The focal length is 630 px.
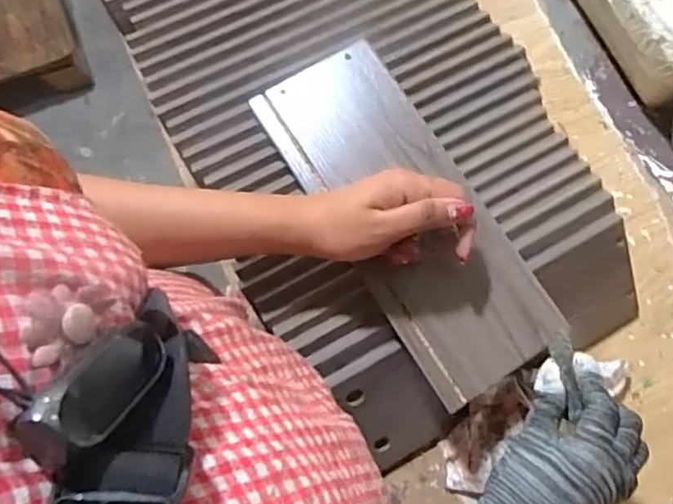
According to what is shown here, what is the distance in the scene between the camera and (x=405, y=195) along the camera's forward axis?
432mm

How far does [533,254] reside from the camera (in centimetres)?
51.4

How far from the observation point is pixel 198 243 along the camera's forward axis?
0.451 metres

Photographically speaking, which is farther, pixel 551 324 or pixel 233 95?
pixel 233 95

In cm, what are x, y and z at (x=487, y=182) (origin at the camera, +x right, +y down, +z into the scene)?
(13.1, -6.0, 52.6)

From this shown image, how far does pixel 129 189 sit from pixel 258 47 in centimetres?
20.2

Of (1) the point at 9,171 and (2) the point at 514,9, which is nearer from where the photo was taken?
(1) the point at 9,171

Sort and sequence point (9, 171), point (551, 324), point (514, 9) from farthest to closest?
point (514, 9) → point (551, 324) → point (9, 171)

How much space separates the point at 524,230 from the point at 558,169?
0.218 ft

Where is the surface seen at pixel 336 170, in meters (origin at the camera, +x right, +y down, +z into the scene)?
(0.003, -0.069, 0.530)

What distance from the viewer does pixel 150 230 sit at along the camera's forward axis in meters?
0.444

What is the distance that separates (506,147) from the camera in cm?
53.4

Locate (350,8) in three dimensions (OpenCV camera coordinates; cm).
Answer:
(1.5, -22.8, 58.2)

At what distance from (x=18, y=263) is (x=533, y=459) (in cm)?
34.0

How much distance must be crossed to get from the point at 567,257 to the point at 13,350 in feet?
1.363

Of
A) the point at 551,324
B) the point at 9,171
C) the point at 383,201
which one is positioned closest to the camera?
the point at 9,171

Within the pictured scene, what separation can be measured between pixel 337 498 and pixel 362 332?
0.732 feet

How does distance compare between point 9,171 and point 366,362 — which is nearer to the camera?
point 9,171

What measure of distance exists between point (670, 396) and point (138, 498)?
53.0 cm

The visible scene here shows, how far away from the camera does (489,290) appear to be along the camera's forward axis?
0.487 metres

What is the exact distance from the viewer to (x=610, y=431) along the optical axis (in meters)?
0.420

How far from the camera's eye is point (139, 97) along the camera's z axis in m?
1.713

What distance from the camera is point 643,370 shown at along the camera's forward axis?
0.581m
